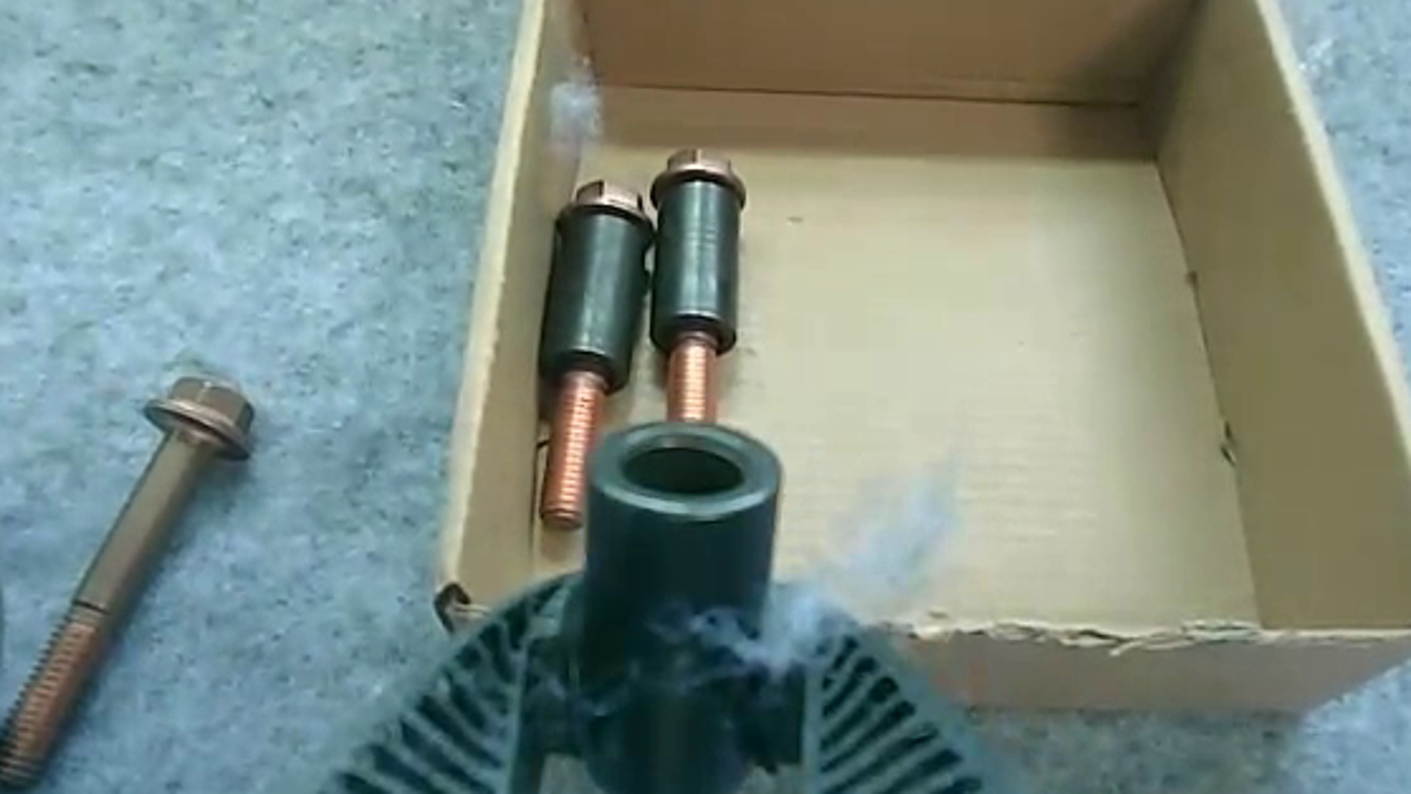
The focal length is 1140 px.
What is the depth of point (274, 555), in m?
0.214
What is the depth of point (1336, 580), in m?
0.197
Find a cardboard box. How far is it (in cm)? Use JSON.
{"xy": [1313, 421], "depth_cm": 20.6}
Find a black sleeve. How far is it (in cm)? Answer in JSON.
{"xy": [684, 547], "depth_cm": 10.5}
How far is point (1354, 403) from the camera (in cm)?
19.4
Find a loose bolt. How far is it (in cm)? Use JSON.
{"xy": [127, 572], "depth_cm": 20.3}
